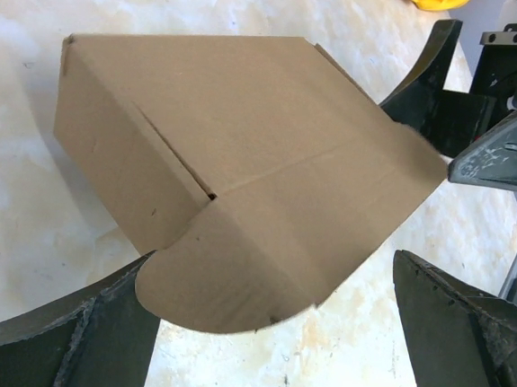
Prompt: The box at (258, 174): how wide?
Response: About 13.5 centimetres, judging by the image.

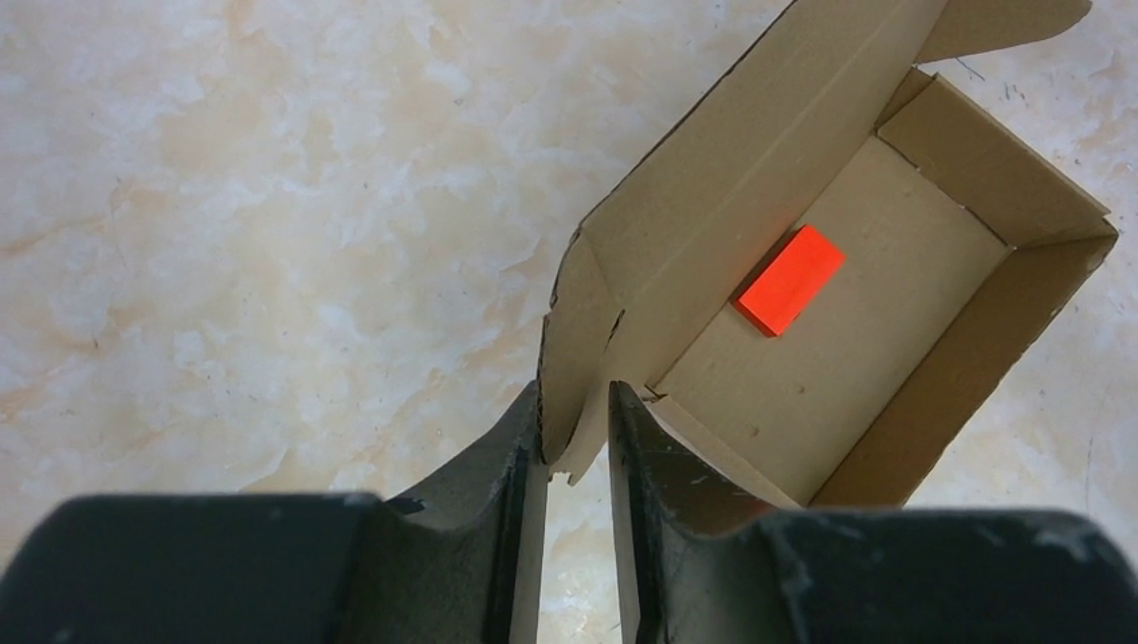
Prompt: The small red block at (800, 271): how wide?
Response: About 2.6 centimetres, judging by the image.

